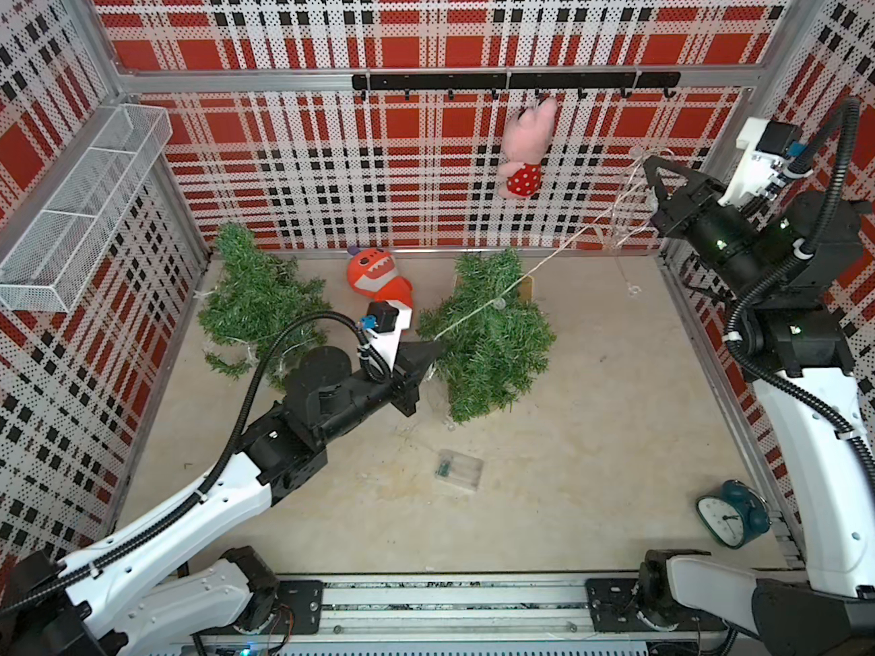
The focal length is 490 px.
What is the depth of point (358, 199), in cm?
117.4
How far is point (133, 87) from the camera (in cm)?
90.2
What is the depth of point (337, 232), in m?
1.260
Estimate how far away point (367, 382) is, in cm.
60.3
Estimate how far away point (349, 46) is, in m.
0.884
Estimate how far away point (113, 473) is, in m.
0.919
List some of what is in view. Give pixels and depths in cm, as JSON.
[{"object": "black hook rail", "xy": [494, 84], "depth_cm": 90.7}, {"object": "white wire mesh basket", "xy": [128, 151], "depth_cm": 81.6}]
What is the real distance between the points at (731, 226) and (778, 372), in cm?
15.7
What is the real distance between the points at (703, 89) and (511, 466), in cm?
80.6
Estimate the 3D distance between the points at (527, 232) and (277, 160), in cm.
63.5
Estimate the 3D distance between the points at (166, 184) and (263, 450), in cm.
78.0
